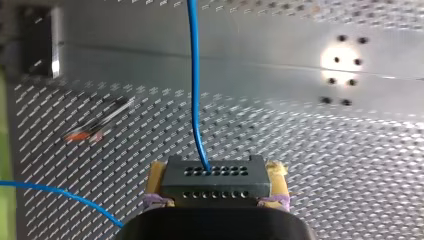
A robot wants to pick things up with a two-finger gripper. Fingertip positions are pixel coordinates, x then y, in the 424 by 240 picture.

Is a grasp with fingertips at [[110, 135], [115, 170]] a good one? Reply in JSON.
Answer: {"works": false, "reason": "finger_hits_object"}

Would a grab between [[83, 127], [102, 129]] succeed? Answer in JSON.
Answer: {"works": false, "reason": "too_narrow"}

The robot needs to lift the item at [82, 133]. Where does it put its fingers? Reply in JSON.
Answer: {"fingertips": [[87, 113], [97, 144]]}

